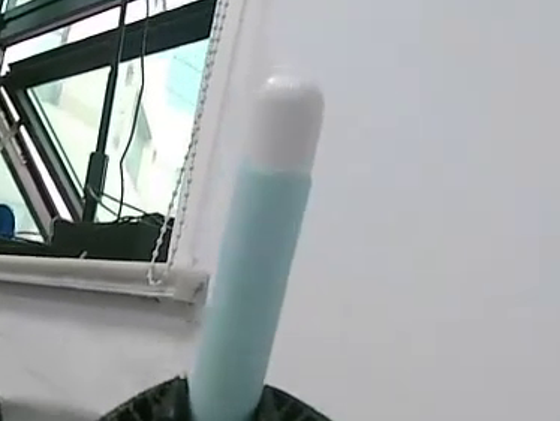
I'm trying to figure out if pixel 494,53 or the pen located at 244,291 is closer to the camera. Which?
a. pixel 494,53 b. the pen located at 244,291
b.
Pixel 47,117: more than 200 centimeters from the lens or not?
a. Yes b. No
b.
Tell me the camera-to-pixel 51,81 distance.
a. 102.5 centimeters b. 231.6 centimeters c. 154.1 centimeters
a.
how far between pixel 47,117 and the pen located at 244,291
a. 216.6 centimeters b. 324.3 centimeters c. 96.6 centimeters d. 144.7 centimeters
c.
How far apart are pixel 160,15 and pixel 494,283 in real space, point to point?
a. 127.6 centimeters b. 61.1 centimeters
b.
